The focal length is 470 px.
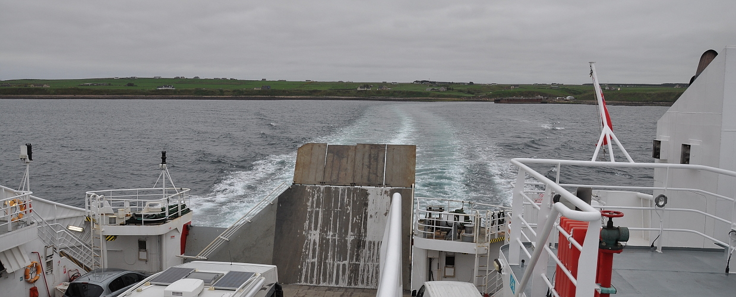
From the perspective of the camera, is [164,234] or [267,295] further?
[164,234]

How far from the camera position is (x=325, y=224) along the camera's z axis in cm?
1248

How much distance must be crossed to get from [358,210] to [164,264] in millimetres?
5018

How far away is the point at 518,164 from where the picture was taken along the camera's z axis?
15.3ft

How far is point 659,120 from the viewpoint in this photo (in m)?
10.4

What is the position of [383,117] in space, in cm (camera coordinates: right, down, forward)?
(180, -363, 5497)

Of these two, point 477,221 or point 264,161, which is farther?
point 264,161

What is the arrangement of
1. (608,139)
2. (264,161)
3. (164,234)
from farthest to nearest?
(264,161), (164,234), (608,139)

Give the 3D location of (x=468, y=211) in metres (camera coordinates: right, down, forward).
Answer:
(3.50, 2.18, 16.45)

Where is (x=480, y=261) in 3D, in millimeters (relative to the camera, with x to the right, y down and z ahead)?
(2410, 2416, 10141)

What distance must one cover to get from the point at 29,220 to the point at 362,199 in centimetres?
749

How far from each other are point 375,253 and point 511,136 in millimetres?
37269

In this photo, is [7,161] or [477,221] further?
[7,161]

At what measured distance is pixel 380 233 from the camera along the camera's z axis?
1219 cm

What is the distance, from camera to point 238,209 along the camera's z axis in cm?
1934

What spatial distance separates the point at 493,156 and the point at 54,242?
81.8 feet

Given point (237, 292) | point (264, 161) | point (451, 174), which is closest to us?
point (237, 292)

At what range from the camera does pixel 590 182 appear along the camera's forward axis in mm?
26500

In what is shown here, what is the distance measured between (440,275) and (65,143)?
51.6 m

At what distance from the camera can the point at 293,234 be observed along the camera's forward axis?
12.4 m

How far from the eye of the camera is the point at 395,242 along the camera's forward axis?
2.11m

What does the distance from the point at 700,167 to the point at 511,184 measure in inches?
665

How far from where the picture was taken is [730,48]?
7.93 metres
